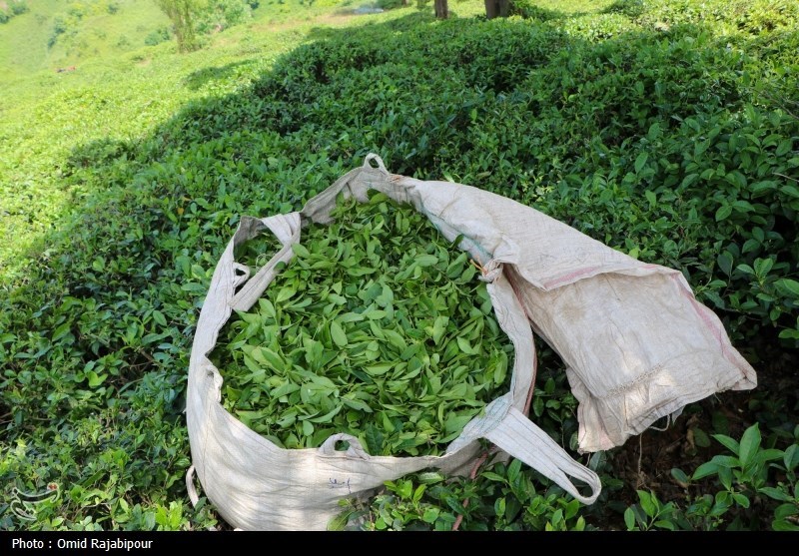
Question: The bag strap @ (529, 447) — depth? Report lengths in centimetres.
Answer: 115.8 centimetres.

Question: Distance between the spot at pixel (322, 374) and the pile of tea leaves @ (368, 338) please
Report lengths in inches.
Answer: 4.5 inches.

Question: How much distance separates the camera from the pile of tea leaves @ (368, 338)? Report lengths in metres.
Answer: 1.364 metres.

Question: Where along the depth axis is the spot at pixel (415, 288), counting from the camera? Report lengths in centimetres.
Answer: 147.1 centimetres.

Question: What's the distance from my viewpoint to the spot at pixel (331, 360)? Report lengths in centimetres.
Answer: 133.9 centimetres.

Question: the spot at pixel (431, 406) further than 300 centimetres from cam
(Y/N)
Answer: N.

